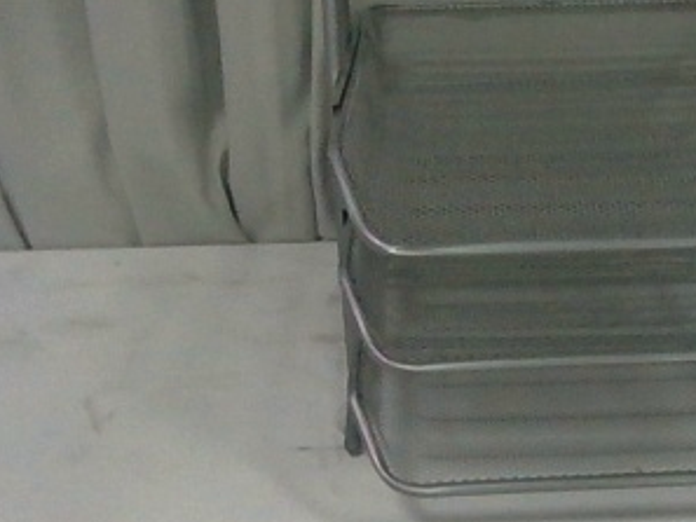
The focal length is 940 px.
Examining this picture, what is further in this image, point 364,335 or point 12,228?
point 12,228

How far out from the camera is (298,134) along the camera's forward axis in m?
0.727

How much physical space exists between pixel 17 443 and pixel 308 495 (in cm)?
18.8

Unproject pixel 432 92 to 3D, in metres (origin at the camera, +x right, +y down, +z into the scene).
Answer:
(0.067, -0.131, 0.738)

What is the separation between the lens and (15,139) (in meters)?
0.734

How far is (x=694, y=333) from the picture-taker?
0.605m

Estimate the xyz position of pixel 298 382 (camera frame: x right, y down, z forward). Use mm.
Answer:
(-30, 78, 594)

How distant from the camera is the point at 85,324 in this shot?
67.6 cm

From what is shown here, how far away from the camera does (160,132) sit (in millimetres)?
720

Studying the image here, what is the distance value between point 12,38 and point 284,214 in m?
0.234

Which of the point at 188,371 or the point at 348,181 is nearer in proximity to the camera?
the point at 348,181

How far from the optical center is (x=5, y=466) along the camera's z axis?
54.3 centimetres

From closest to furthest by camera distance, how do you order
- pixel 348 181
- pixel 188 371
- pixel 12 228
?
1. pixel 348 181
2. pixel 188 371
3. pixel 12 228

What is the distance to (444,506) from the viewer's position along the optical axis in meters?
0.480

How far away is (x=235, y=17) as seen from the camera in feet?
2.223

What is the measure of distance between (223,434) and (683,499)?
0.862 feet

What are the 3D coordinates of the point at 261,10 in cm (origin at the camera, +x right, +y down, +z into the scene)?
(-6.0, -17.5, 67.3)

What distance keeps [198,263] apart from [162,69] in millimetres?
150

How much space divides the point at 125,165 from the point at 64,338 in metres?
0.151

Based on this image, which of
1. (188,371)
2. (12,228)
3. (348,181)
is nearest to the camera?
(348,181)

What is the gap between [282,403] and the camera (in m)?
0.577

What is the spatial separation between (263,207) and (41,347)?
204 millimetres
